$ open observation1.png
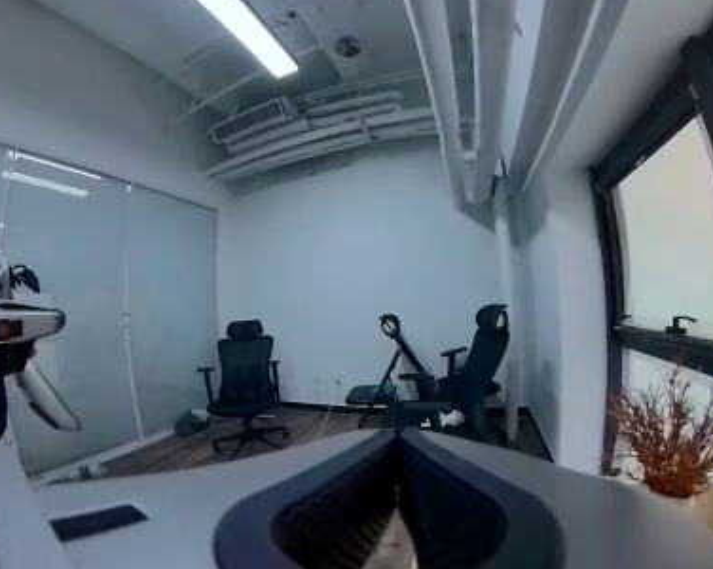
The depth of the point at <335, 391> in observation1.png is 2.93m.
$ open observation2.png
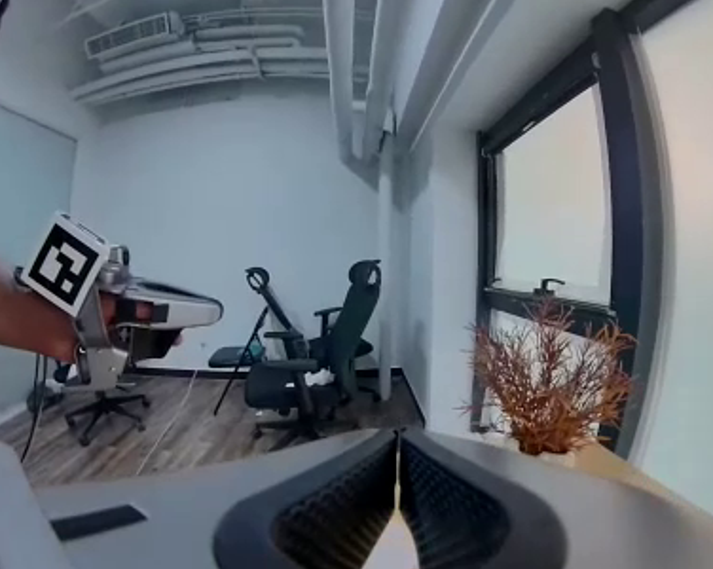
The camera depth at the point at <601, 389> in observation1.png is 1.13m.
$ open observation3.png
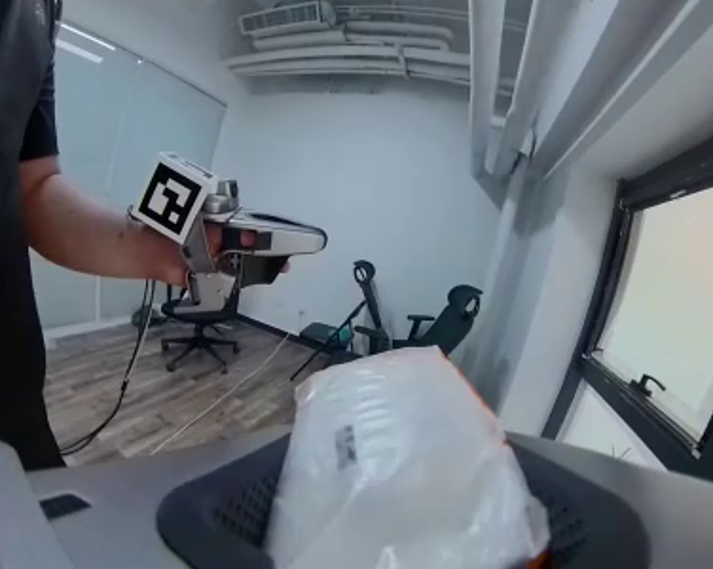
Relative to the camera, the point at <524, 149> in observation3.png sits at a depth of 1.63m.
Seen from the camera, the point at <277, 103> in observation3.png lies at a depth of 2.89m.
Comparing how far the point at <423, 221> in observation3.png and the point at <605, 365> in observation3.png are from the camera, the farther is the point at <423, 221> in observation3.png.
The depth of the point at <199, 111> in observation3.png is 2.64m.
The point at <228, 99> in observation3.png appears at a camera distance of 2.88m.
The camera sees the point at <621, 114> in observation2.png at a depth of 0.48m.
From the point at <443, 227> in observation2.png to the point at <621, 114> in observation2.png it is 0.98m.
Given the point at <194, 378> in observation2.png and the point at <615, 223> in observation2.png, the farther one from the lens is the point at <194, 378> in observation2.png.
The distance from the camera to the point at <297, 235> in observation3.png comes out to 0.30m.
